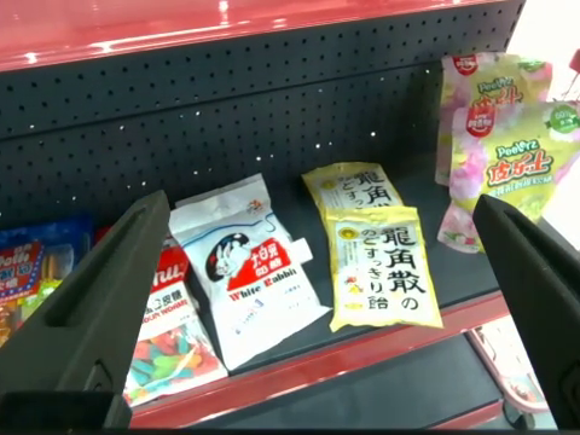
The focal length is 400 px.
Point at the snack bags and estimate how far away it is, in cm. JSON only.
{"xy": [378, 261], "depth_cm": 51.7}
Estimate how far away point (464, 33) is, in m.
0.58
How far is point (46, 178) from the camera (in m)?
0.52
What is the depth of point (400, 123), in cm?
64.9
